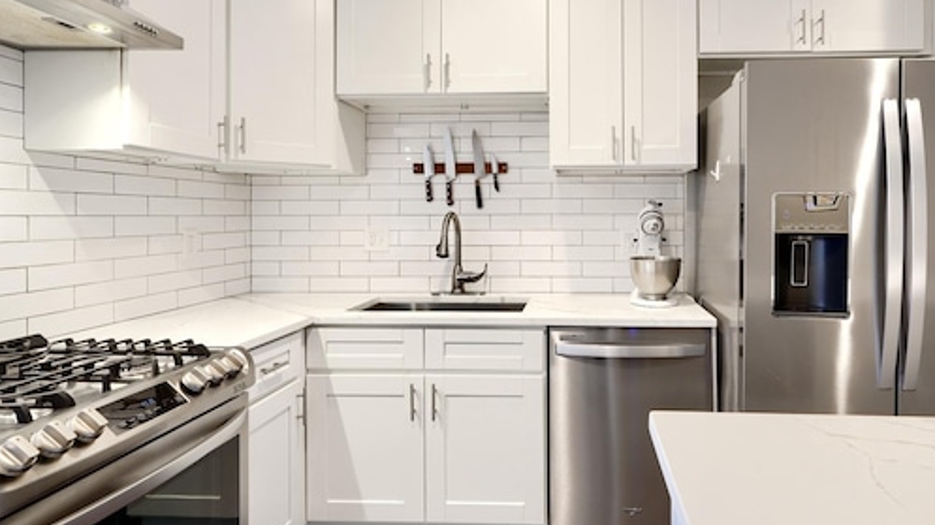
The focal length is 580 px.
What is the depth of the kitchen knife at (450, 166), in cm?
278.9
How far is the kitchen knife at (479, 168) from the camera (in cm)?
279.8
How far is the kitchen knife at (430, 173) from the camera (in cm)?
280.6
